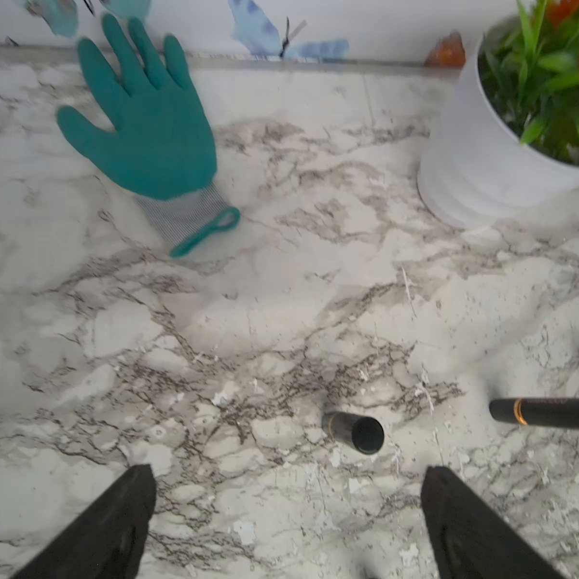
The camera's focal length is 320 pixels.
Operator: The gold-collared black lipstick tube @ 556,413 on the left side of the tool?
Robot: no
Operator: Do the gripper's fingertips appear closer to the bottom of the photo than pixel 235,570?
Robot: no
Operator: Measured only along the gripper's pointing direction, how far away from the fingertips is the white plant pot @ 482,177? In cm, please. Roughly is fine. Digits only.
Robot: 19
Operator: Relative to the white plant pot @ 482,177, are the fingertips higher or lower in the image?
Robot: lower
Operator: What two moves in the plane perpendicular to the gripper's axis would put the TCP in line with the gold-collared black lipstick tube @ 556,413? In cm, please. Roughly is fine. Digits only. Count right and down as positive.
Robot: 18, 8
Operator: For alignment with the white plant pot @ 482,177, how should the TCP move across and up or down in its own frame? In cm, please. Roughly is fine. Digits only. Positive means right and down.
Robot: 15, -5
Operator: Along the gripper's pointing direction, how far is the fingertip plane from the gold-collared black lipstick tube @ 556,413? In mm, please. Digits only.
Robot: 101
